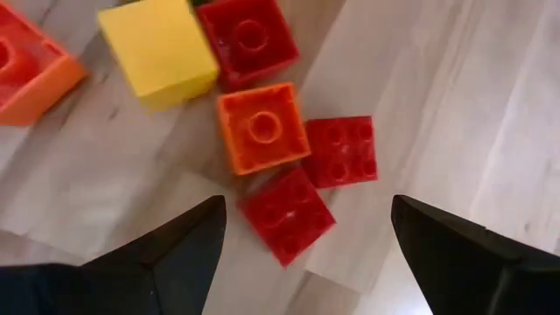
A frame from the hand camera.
How far would I have to move to get from the spot at x=444, y=217 to the spot at x=65, y=125 in a straight line (centimeters)? -> Looks like 14.1 cm.
From this vantage point, how far off is the spot at x=444, y=217 (centimeters)? -> That's 8.3 cm.
If I'm looking through this camera, how far away is the spot at x=329, y=184 (centimeters)? -> Depth: 12.8 cm.
